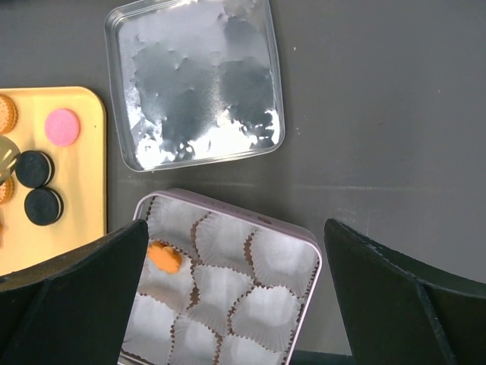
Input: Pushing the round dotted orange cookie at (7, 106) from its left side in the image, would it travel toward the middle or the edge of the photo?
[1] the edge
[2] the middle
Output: [2]
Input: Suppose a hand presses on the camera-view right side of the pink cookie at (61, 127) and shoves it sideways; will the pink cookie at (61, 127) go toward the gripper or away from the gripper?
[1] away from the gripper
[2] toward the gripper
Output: [1]
